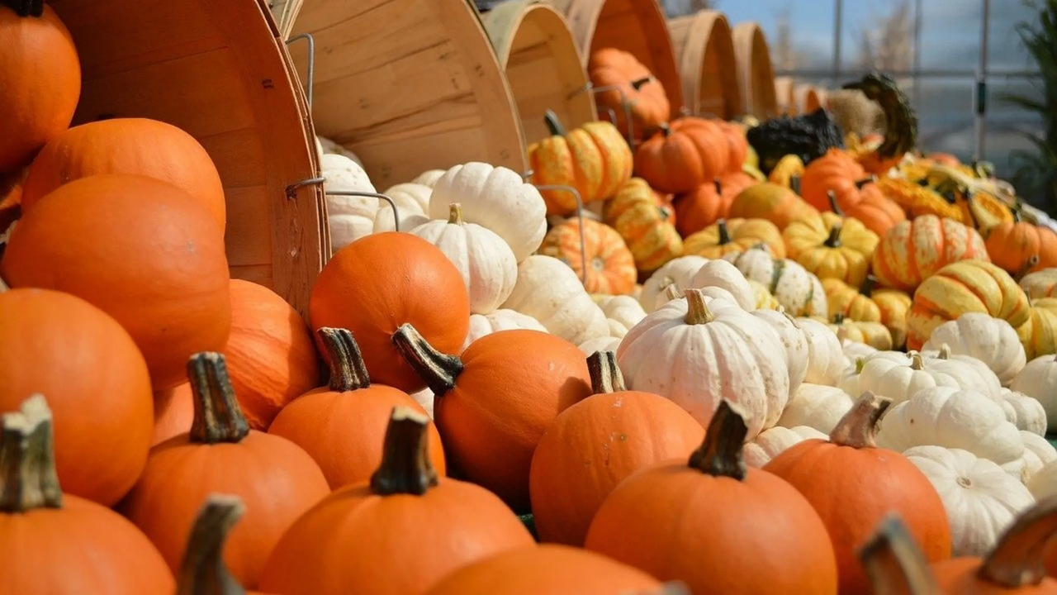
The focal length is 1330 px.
**Give your best guess for how wide the orange pumpkin at (227, 473) is.**
12.9 centimetres.

**The pumpkin stem at (405, 456) length?**
4.3 centimetres.

**I'm wondering whether the pumpkin stem at (405, 456) is less wide than 1 centimetre.**
No.

